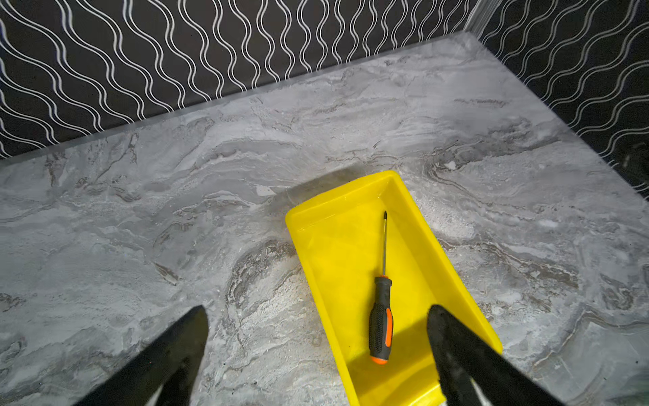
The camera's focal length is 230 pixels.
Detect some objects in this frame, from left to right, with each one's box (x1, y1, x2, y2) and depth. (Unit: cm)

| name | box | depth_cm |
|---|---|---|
| yellow plastic tray | [286, 171, 502, 406] | 37.2 |
| black orange screwdriver | [369, 211, 393, 365] | 29.4 |

